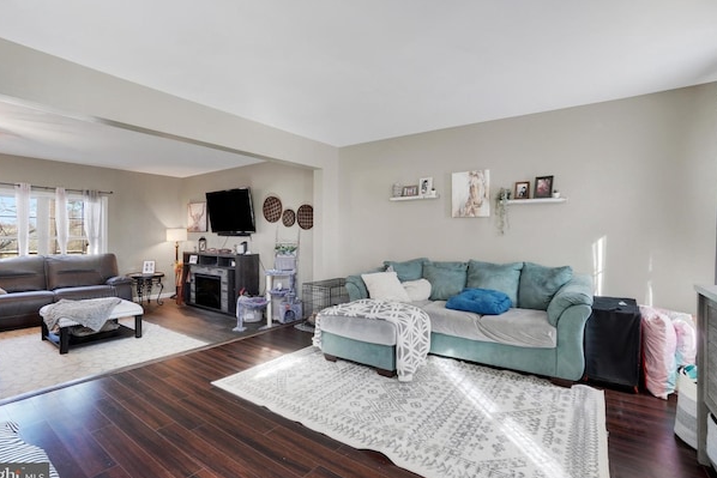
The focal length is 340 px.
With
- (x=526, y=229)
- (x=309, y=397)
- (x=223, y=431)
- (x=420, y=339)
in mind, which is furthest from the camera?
(x=526, y=229)

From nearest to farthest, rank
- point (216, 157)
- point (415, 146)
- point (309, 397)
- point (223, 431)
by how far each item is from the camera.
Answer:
point (223, 431) < point (309, 397) < point (415, 146) < point (216, 157)

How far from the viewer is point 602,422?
7.78 ft

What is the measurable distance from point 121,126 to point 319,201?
2714mm

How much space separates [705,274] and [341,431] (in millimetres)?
3422

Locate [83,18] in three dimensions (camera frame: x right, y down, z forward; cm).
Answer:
(-170, -136, 202)

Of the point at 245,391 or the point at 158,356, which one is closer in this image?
the point at 245,391

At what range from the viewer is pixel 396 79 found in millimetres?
2941

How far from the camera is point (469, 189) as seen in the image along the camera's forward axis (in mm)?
4201

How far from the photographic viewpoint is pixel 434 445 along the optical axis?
2090 mm

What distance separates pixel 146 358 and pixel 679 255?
17.5 ft

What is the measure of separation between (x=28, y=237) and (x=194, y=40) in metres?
5.60

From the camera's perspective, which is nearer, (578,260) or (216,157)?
(578,260)

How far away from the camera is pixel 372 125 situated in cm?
423

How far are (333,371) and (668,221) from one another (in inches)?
134

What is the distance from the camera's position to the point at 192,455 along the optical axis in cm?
200

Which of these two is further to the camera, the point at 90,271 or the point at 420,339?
the point at 90,271

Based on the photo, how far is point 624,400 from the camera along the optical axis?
2704 millimetres

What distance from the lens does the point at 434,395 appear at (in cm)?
271

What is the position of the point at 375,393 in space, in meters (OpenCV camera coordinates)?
(0.14, 1.25, 2.75)

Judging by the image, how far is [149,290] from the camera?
6727mm

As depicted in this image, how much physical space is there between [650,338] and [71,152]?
7.58 metres

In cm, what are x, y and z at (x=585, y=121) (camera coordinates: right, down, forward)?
(235, -122, 356)
